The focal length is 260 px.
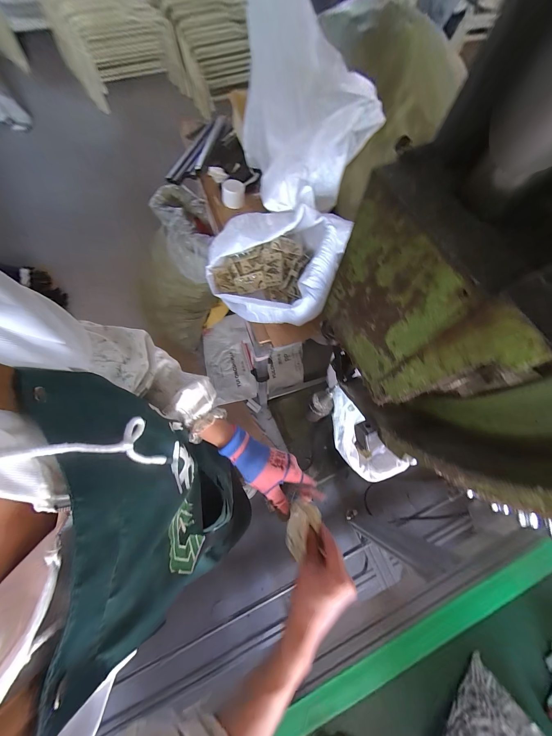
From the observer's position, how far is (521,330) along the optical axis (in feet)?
0.294

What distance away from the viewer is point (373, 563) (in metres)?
1.077

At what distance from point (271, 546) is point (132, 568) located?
1.134m

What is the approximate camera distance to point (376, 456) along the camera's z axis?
1.771ft

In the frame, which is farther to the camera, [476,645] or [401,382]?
[476,645]

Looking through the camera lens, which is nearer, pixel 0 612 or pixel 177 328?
pixel 0 612

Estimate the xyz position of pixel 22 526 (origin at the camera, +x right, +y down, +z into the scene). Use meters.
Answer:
(-0.174, 0.109, 0.176)

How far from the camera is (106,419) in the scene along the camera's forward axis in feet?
0.768

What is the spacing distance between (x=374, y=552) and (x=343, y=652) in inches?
28.88

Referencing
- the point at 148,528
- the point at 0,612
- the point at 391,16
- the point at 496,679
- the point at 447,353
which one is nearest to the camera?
the point at 447,353

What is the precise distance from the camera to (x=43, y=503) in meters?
0.155

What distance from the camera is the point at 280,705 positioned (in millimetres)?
276

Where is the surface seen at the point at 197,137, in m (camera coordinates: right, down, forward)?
(-0.286, -0.845, 0.939)

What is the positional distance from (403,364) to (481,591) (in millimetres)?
620

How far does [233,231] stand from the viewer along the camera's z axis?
63.4 centimetres

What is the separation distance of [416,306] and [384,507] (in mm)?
1405

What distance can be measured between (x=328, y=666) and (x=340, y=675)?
0.035 meters

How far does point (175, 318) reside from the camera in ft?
4.479

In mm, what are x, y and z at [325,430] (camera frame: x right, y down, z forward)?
(242, 309, 1258)

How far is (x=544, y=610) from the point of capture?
482 mm

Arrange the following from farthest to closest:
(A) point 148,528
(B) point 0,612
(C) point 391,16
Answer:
(C) point 391,16 → (A) point 148,528 → (B) point 0,612

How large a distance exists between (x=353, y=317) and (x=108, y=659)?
306 millimetres

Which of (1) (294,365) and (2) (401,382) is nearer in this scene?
(2) (401,382)
